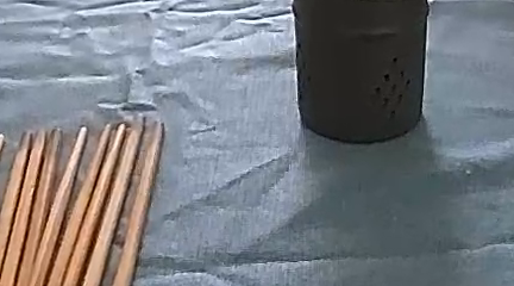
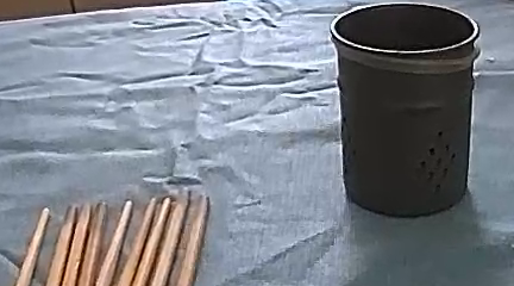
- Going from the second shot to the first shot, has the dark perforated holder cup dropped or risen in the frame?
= risen
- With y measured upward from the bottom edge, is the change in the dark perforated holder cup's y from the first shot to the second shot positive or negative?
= negative
